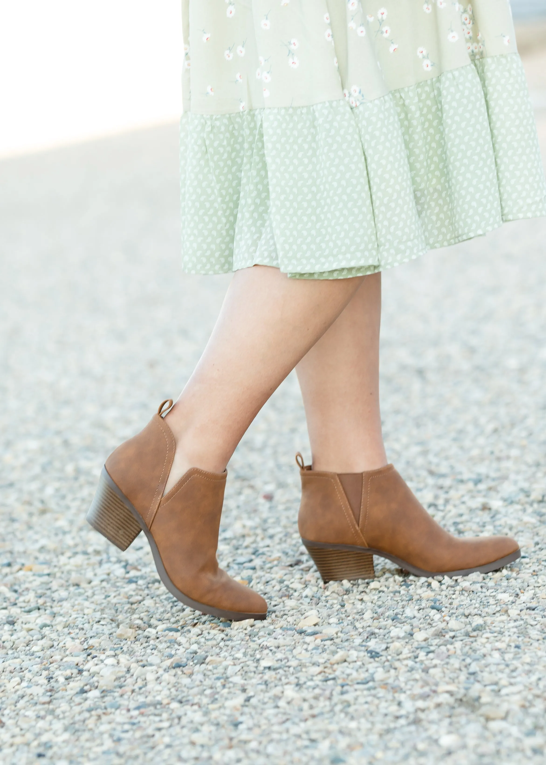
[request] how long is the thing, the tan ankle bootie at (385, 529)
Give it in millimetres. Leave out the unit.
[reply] 263
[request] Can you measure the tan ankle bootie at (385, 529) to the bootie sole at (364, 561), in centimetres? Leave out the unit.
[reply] 6.1
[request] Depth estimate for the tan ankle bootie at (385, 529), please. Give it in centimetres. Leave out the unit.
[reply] 153.2
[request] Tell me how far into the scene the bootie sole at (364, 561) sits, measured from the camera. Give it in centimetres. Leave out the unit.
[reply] 156.9
